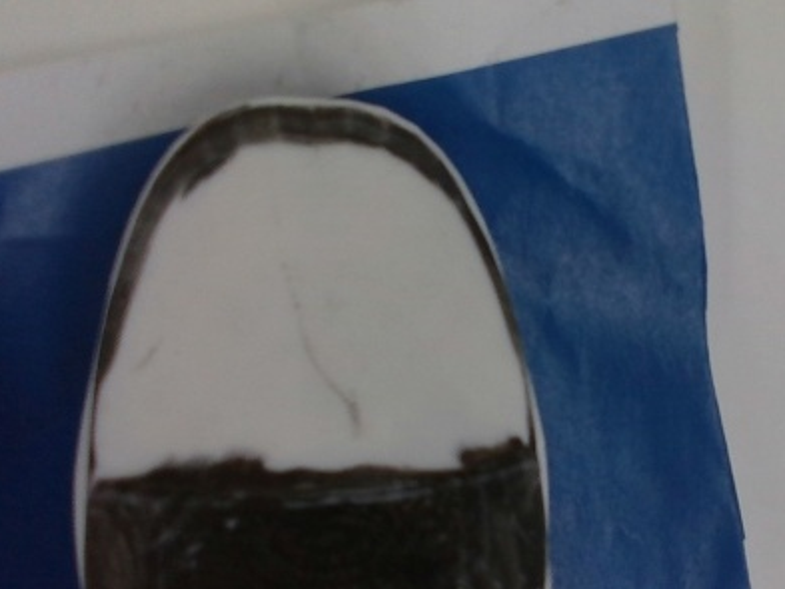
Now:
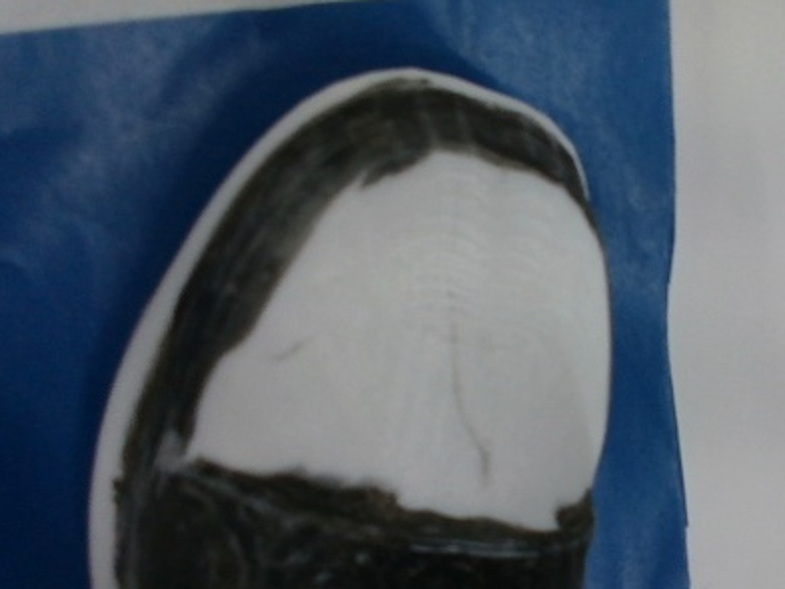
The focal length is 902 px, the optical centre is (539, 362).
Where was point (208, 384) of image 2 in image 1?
moved
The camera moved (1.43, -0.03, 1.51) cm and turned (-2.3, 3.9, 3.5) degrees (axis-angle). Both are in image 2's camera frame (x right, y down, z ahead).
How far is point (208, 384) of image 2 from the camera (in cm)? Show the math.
Match in image 1: it moved, so can't triangulate
Depth by eye ≈ 9.5 cm
